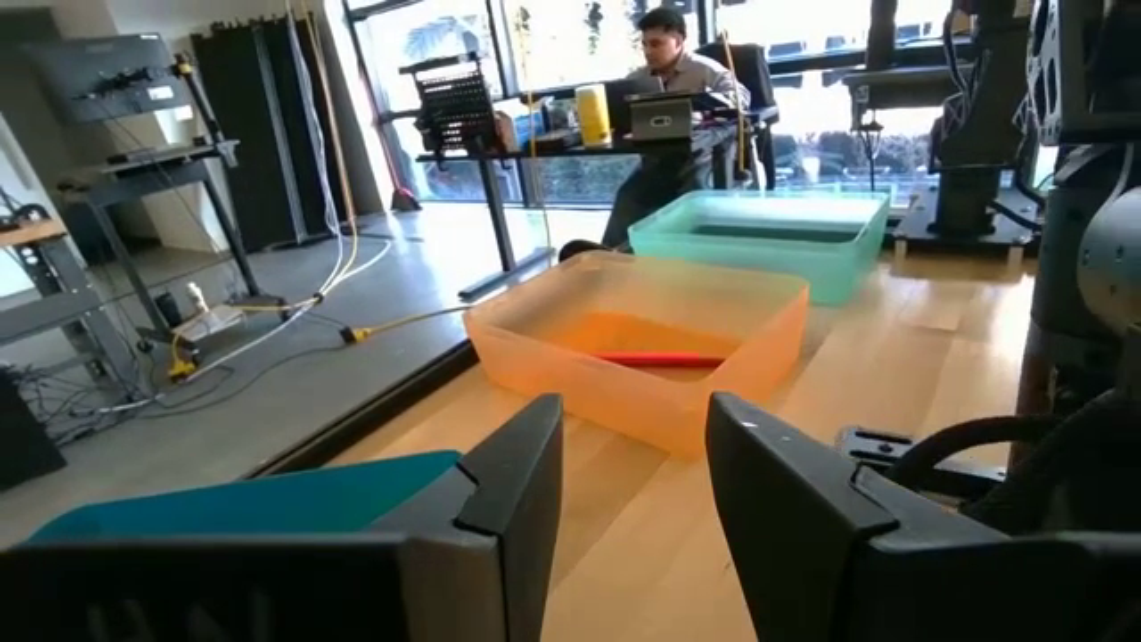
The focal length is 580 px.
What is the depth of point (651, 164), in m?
2.415
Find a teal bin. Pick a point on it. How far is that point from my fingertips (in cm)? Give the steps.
Where the fingertips would meet: pixel (629, 428), depth ≈ 11.0 cm
Teal bin: pixel (726, 220), depth ≈ 78.3 cm
Ahead = object depth - fingertip depth = 78.3 - 11.0 = 67.3 cm
Right of the fingertips ≈ 19.4 cm
Down from the fingertips ≈ -16.4 cm
Total distance = √(ahead² + right² + down²) = √(67.3² + 19.4² + (-16.4)²) = 71.9 cm
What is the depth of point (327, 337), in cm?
308.9
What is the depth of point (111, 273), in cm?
355.2
